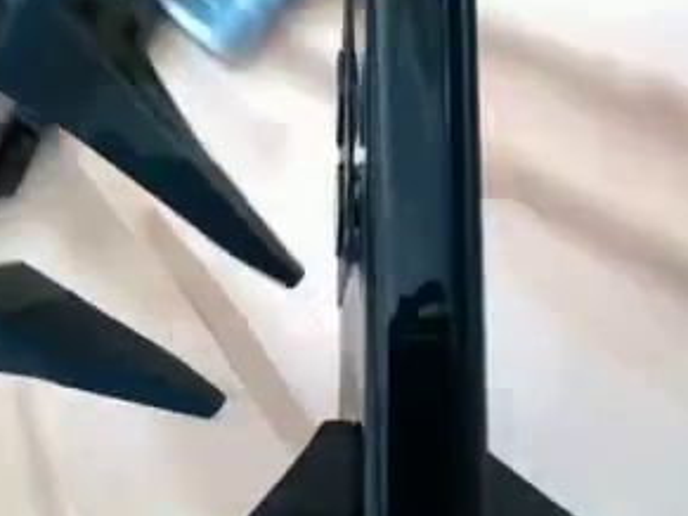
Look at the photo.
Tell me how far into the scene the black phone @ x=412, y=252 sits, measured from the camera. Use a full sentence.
The scene depth at the black phone @ x=412, y=252 is 6.2 centimeters.
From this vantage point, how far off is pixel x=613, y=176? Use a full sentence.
The camera sees pixel x=613, y=176 at a depth of 26.2 centimeters.
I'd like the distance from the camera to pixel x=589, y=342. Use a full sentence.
Pixel x=589, y=342 appears at a camera distance of 22.9 centimeters.
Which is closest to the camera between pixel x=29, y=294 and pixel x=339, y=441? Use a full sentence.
Comparing how far pixel x=29, y=294 and pixel x=339, y=441 are from the camera, the nearer is pixel x=339, y=441.
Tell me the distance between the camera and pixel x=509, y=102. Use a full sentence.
The camera is separated from pixel x=509, y=102 by 31.1 centimeters.
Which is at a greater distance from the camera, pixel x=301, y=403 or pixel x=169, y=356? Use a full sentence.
From the camera's viewpoint, the farther of pixel x=301, y=403 and pixel x=169, y=356 is pixel x=301, y=403.
